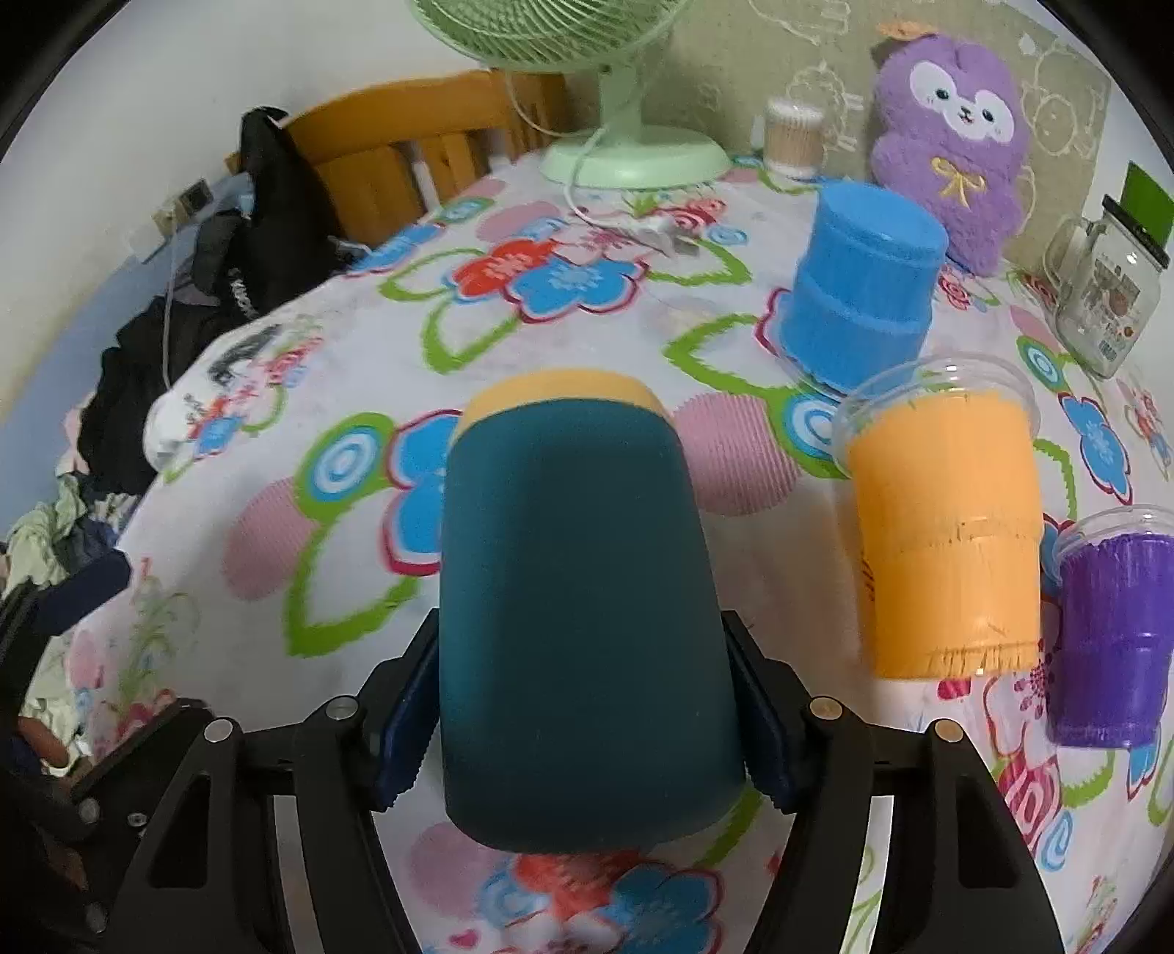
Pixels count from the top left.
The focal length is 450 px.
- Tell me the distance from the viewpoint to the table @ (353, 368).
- The depth is 21.4 centimeters.
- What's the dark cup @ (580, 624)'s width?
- The dark cup @ (580, 624): about 5.9 centimeters.
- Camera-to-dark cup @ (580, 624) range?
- Depth: 7.9 centimeters.
